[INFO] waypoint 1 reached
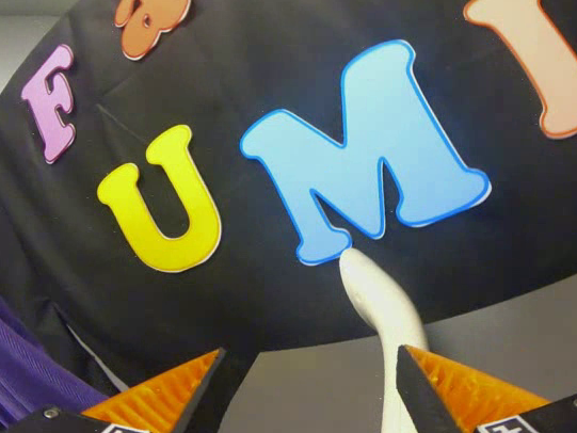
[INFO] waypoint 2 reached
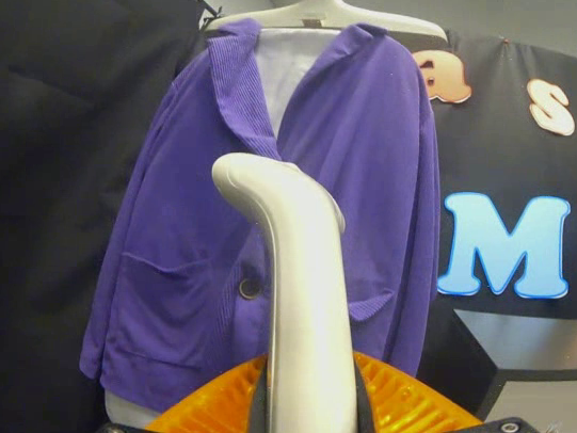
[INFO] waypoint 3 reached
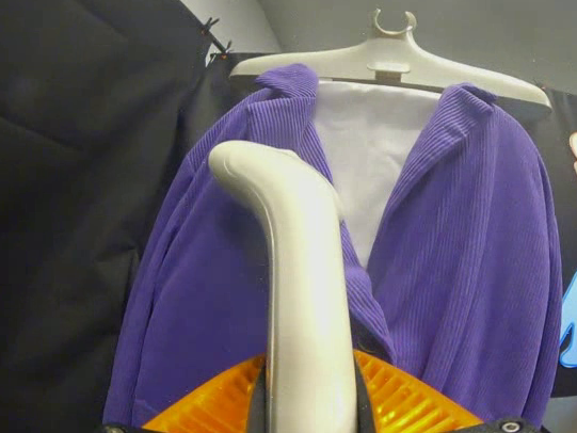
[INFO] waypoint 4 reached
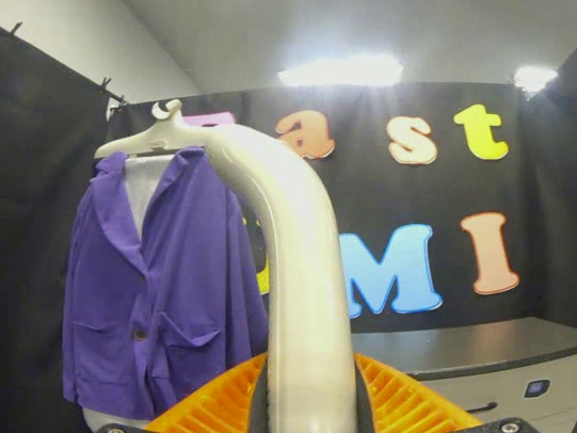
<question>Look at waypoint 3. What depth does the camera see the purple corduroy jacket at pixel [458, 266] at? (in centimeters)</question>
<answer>23.3 cm</answer>
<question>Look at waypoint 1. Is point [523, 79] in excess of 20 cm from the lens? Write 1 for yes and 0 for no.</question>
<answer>1</answer>
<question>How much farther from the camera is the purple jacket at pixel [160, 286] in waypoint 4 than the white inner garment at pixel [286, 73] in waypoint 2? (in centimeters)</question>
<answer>13.3 cm</answer>
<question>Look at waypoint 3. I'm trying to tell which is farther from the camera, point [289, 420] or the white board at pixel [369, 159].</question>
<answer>the white board at pixel [369, 159]</answer>
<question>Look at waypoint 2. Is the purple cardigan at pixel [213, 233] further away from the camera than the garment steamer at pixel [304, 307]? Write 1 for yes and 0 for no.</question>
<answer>1</answer>
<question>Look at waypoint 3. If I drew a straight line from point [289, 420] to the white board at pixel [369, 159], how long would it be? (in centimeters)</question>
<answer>25.6 cm</answer>
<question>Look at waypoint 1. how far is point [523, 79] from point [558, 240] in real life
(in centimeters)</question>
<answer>29.8 cm</answer>
